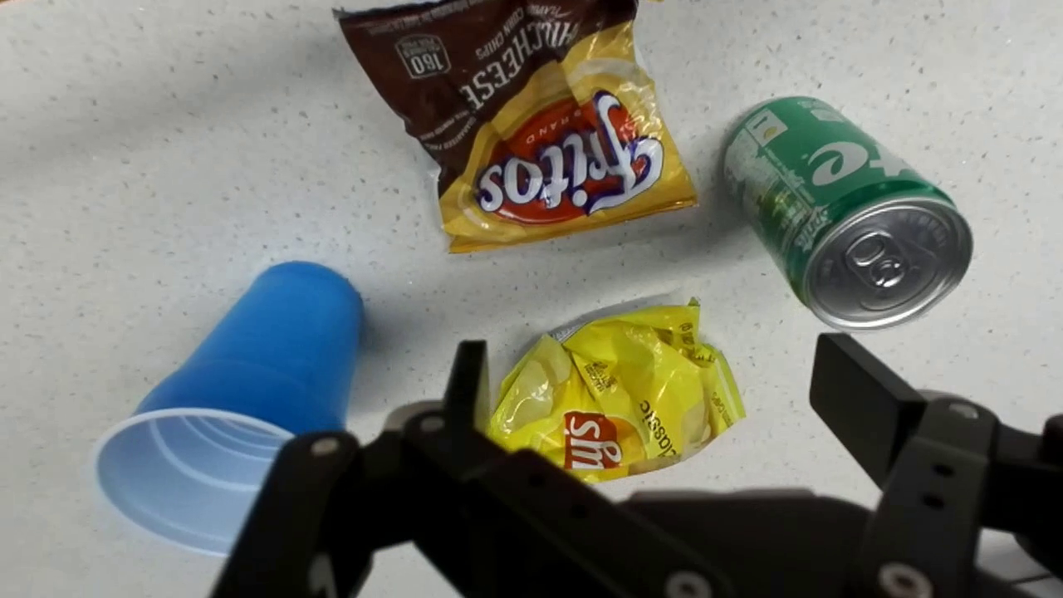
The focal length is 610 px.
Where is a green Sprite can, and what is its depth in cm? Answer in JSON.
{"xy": [830, 183], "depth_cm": 20.6}
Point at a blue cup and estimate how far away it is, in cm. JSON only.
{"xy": [283, 350], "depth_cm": 24.8}
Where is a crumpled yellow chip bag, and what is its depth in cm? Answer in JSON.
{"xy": [623, 389], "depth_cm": 33.3}
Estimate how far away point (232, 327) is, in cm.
25.9
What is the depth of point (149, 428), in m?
0.246
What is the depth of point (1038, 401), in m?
0.400
